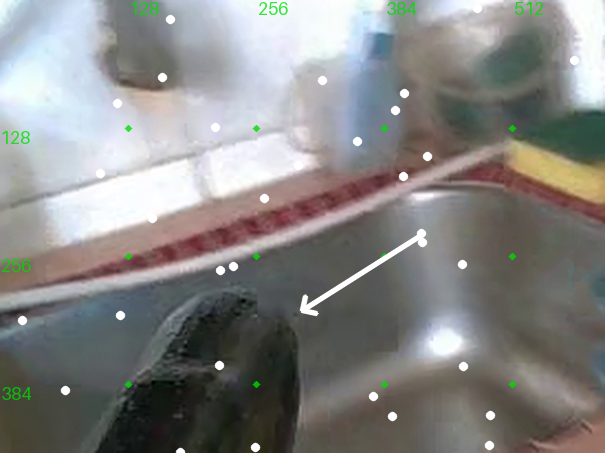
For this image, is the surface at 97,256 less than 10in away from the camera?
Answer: no
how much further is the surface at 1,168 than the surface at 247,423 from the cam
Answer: 21.4in
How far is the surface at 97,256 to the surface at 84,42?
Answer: 5.6in
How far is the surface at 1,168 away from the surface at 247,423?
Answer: 22.8in
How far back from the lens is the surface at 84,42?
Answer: 24.5in
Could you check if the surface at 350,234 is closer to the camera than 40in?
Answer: yes
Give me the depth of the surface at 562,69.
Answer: 26.4in
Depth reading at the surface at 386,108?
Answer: 25.3in
